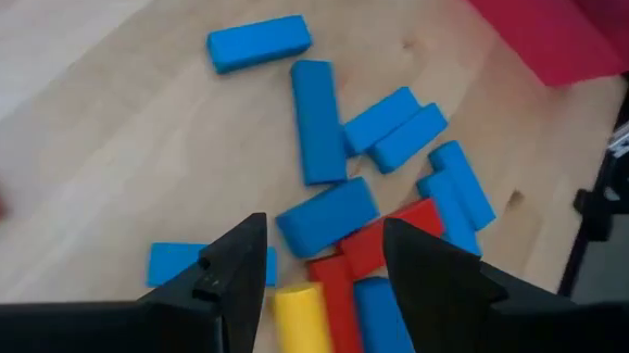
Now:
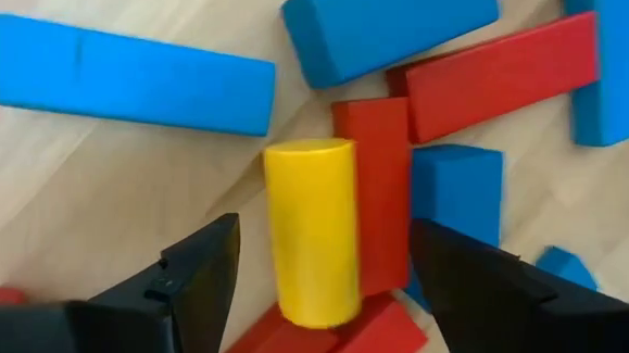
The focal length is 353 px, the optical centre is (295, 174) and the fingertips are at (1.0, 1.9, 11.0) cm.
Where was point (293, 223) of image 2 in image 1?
[293, 337]
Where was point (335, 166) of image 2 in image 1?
[313, 298]
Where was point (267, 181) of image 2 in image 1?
[276, 313]
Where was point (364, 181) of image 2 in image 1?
[329, 305]
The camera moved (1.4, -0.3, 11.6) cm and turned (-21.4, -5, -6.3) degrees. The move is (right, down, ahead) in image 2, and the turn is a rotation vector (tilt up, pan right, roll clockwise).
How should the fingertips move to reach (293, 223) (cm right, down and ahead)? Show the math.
Same point in image 1: (293, 337)
Lens distortion: small, but the parallax is too slight for a reliable depth
Depth by eye ≈ 11.2 cm
Right of the camera = (x − centre x) × depth ÷ focal length = (293 − 295) × 11.2 ÷ 353 = -0.1 cm
Down from the camera = (y − centre y) × depth ÷ focal length = (223 − 174) × 11.2 ÷ 353 = 1.6 cm
Offset = (right, down, depth) − fingertips = (-0.1, 1.6, 11.2) − (1.0, 1.9, 11.0) = (-1.1, -0.3, 0.2) cm
Between the fingers? yes
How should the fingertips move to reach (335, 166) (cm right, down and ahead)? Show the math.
Same point in image 1: (313, 298)
Lens distortion: small
Corrected for the turn = (313, 298) rotated by (21.4, 5, 6.3) degrees = (336, 165)
Parallax in x = 336 − 335 = 1 px, too small to triangulate
Depth by eye ≈ 10.7 cm
Right of the camera = (x − centre x) × depth ÷ focal length = (335 − 295) × 10.7 ÷ 353 = 1.2 cm
Down from the camera = (y − centre y) × depth ÷ focal length = (166 − 174) × 10.7 ÷ 353 = -0.2 cm
Offset = (right, down, depth) − fingertips = (1.2, -0.2, 10.7) − (1.0, 1.9, 11.0) = (0.2, -2.1, -0.3) cm
Between the fingers? no
